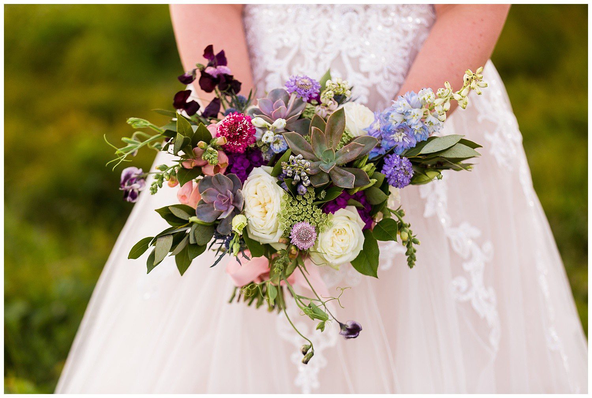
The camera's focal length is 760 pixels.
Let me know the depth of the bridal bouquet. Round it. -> Approximately 92cm
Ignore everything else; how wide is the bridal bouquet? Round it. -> Approximately 44cm
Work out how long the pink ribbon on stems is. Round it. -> Approximately 13cm
